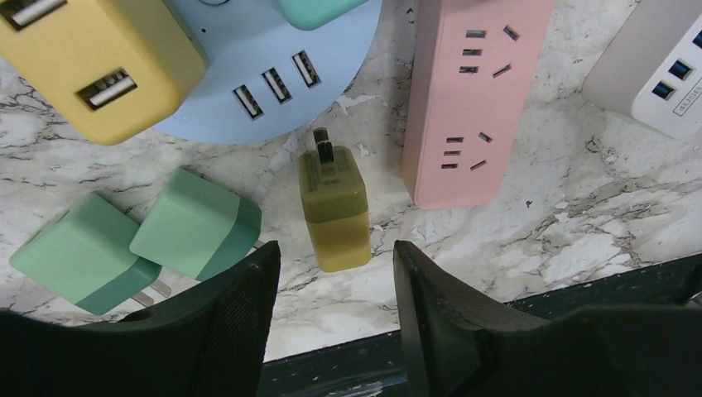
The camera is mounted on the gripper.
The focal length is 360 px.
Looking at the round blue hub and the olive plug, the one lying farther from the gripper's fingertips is the round blue hub.
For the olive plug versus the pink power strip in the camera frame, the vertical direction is down.
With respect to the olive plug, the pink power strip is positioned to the right in the frame.
